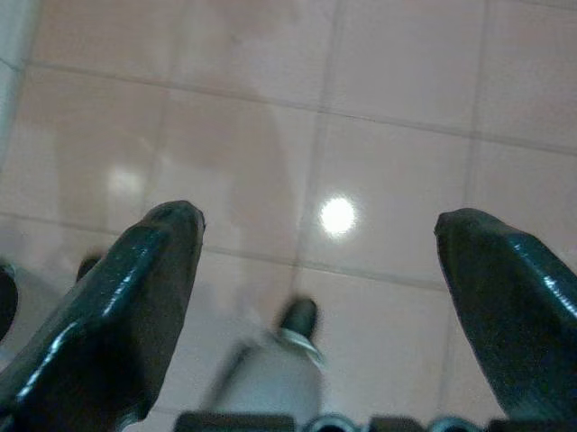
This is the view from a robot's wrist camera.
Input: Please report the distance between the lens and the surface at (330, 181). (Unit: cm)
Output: 67.5 centimetres
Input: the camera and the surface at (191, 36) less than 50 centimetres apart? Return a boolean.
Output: False
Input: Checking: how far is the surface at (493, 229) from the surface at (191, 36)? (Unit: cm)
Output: 74.8 centimetres
